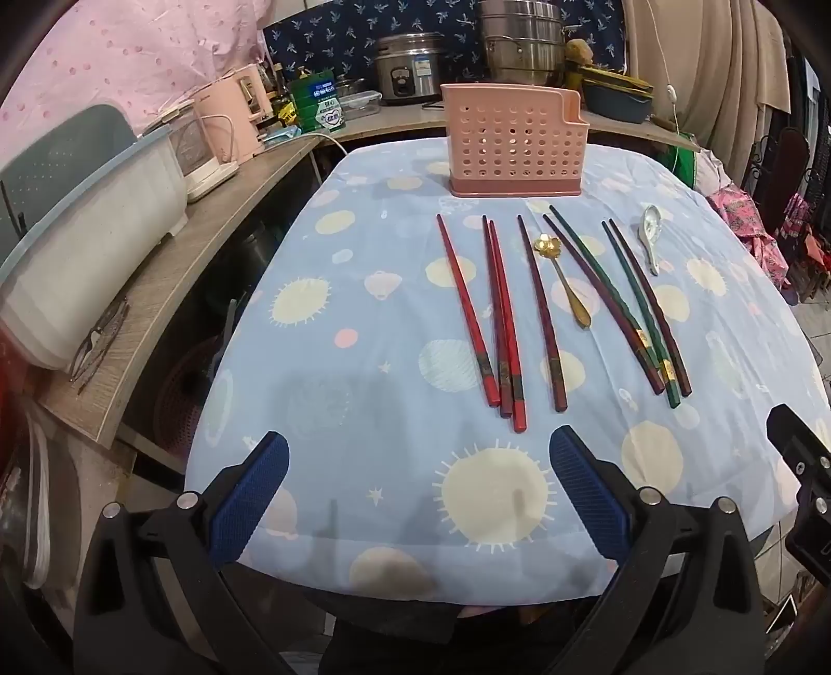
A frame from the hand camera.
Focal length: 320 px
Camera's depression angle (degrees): 51
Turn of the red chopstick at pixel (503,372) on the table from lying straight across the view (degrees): 85
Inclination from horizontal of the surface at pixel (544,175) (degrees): 87
